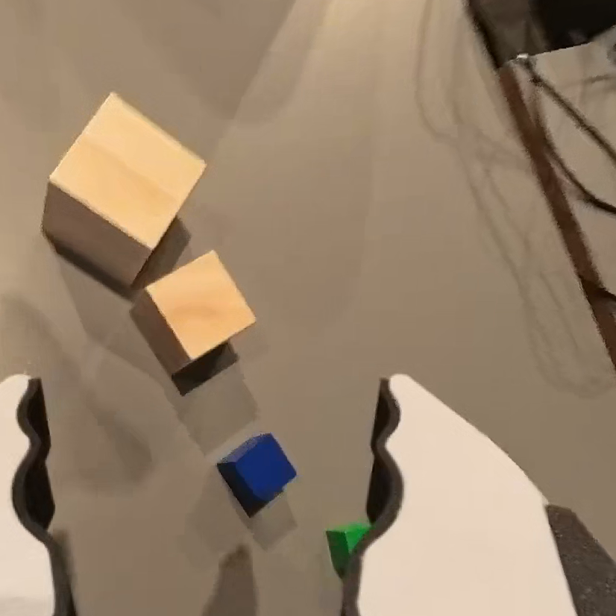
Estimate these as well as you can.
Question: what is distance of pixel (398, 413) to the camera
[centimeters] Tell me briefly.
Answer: 11.2 centimeters from the camera.

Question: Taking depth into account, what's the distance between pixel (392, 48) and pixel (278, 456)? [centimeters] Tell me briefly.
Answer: It's about 28.4 centimeters.

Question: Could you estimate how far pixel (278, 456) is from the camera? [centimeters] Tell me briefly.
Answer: Estimated at 28.7 centimeters.

